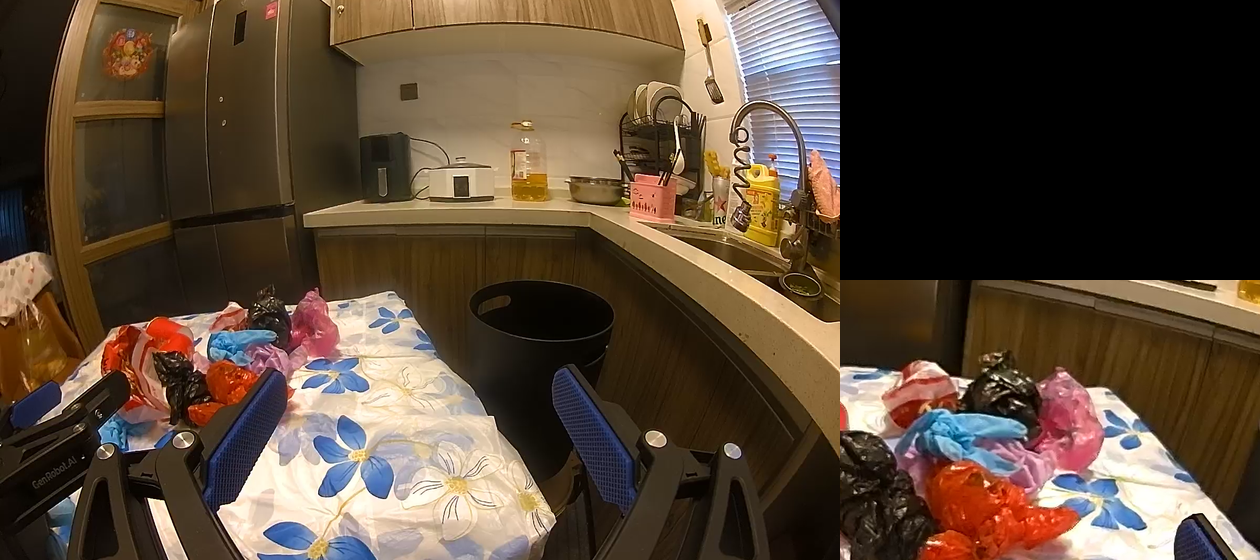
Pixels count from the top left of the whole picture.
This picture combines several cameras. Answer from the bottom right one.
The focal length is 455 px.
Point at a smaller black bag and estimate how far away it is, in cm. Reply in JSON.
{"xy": [1000, 395], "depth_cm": 42.4}
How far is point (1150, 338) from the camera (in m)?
1.03
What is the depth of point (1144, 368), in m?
1.06
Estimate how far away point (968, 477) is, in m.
0.32
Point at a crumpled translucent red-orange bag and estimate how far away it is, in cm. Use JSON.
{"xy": [989, 514], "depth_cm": 31.3}
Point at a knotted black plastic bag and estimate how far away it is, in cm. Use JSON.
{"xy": [878, 506], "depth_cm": 30.9}
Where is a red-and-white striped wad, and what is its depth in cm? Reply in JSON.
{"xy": [922, 391], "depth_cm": 46.4}
